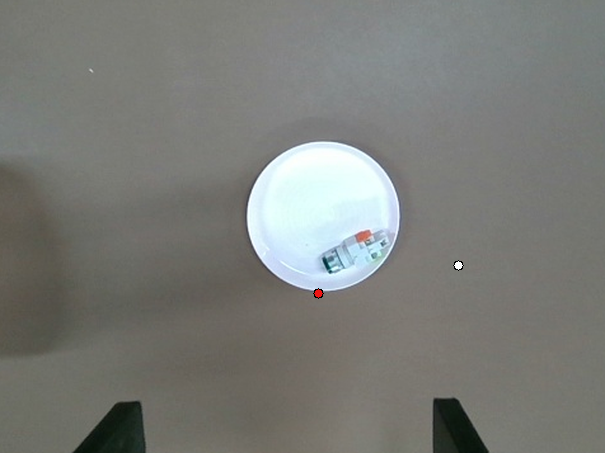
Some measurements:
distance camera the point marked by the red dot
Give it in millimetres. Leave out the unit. 630
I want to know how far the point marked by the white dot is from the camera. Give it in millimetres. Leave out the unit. 621
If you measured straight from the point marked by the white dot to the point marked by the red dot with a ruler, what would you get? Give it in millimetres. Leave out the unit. 182
